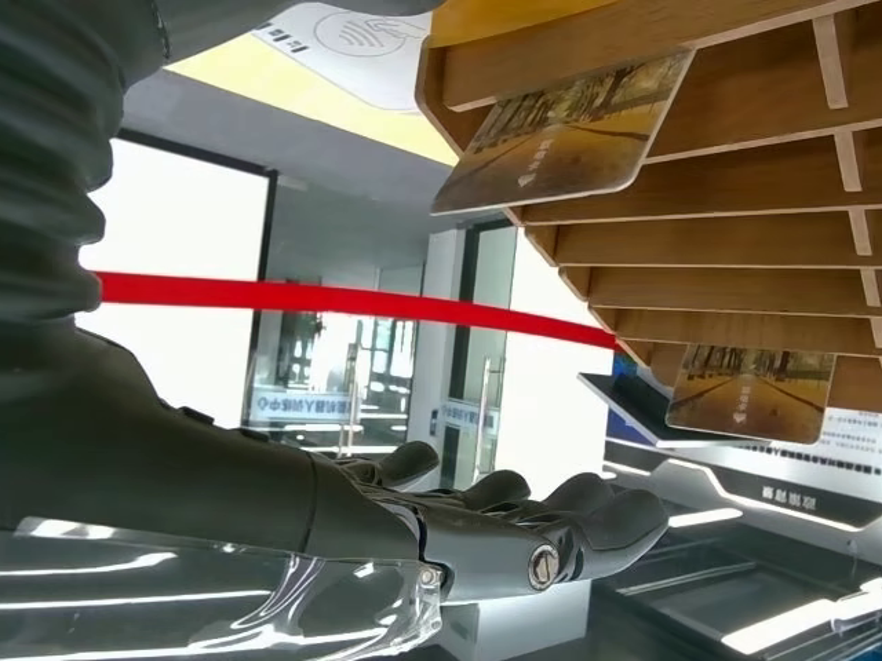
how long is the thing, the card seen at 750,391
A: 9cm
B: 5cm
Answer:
B
